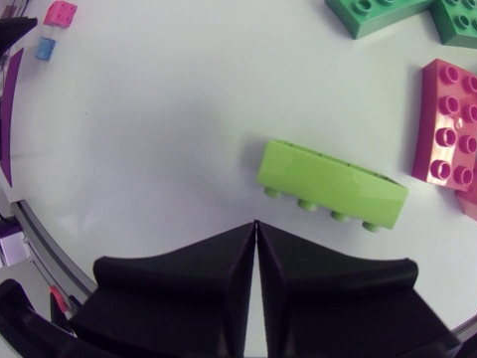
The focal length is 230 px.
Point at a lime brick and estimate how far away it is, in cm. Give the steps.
Location: (333, 184)
Endpoints: (324, 206), (340, 160)
Size in the image = sqrt((340 - 324)^2 + (206 - 160)^2) = 49 px
Actual size ≈ 1.9 cm
Depth = focal length * actual size / size in the image = 230 * 1.9 / 49 = 8.9 cm
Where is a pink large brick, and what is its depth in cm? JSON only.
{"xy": [445, 128], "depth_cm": 7.9}
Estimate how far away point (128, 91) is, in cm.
14.5
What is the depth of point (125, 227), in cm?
16.1
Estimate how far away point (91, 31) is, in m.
0.15
